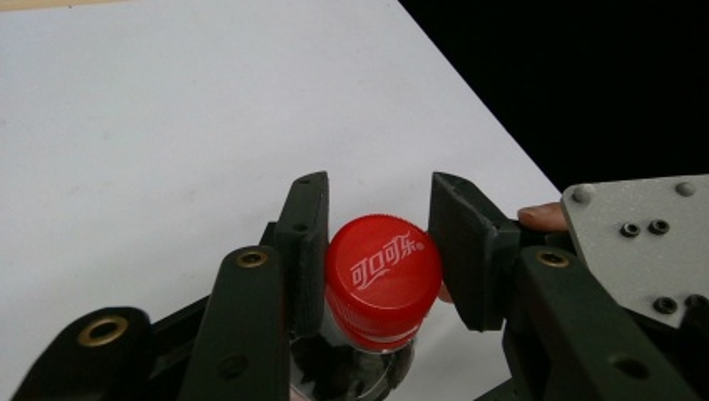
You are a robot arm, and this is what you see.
If a sensor reports each object's distance from the lens in meters, which reading would be higher, the red cap located at (382,271) or the bottle located at (350,363)?

the bottle

If depth keying removed only the more distant of the bottle located at (350,363) and the red cap located at (382,271), would the red cap located at (382,271) disappear from the picture?

no

